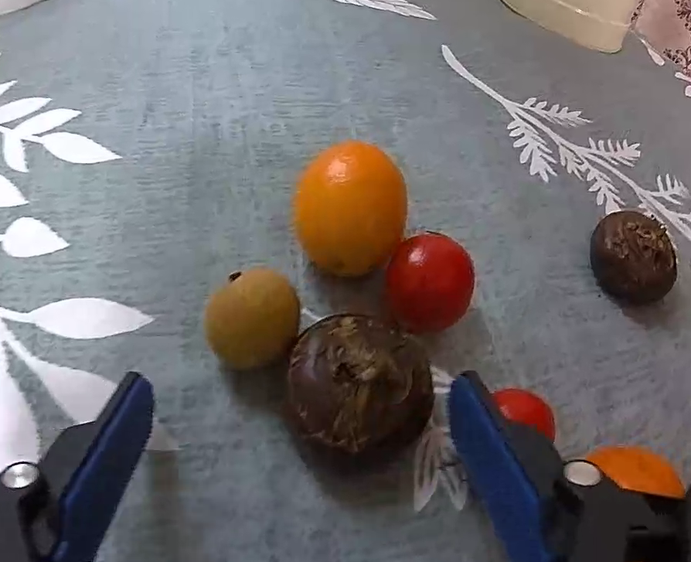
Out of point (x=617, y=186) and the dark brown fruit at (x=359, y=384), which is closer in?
dark brown fruit at (x=359, y=384)
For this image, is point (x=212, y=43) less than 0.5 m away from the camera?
yes
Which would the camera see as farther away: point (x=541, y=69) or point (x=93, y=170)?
point (x=541, y=69)
